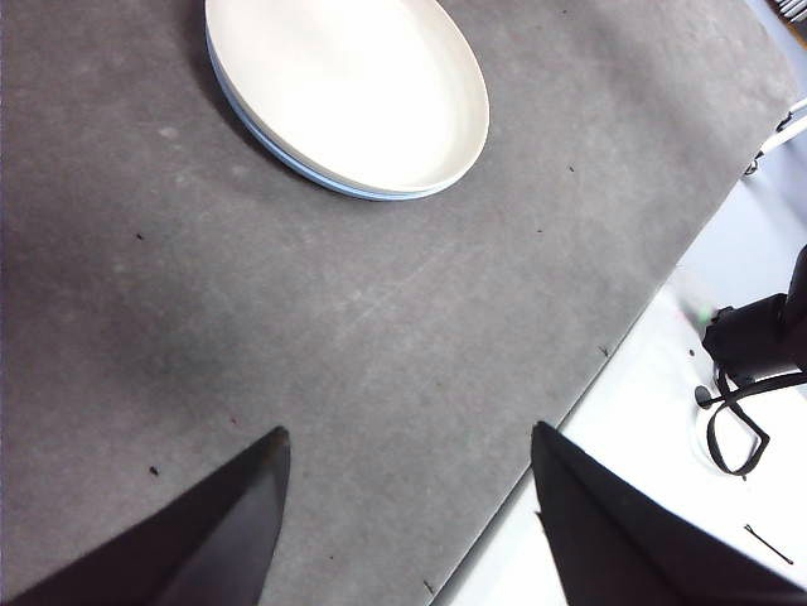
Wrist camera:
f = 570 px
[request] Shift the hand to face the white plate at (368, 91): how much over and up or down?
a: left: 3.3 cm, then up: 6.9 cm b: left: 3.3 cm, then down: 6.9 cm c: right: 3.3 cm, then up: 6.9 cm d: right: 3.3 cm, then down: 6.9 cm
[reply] a: left: 3.3 cm, then up: 6.9 cm
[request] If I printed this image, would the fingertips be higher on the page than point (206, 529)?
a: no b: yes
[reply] b: yes
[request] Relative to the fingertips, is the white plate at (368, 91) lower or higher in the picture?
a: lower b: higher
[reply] b: higher
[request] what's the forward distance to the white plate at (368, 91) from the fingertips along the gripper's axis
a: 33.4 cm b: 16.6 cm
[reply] a: 33.4 cm
